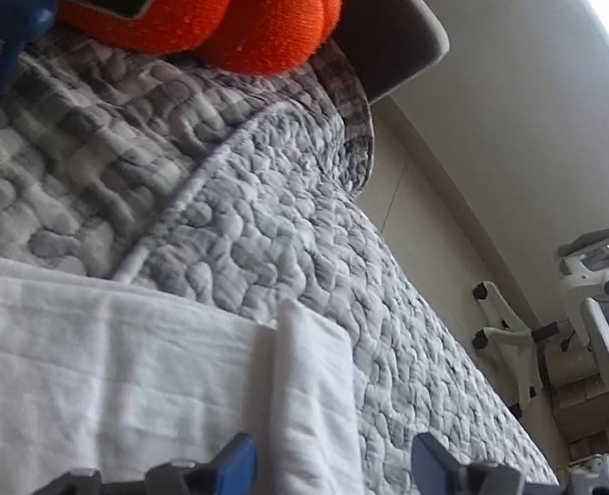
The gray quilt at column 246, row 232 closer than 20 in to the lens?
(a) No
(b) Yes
b
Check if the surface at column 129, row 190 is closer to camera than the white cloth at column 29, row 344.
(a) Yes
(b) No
b
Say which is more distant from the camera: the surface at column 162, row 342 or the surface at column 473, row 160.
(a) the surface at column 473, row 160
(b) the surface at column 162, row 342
a
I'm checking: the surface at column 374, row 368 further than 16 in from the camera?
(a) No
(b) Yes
a
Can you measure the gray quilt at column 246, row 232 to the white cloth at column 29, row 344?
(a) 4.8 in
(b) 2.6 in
a
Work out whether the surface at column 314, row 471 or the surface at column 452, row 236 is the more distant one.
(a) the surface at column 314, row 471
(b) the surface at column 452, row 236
b
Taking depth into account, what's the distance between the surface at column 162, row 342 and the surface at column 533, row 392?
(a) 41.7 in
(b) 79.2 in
b
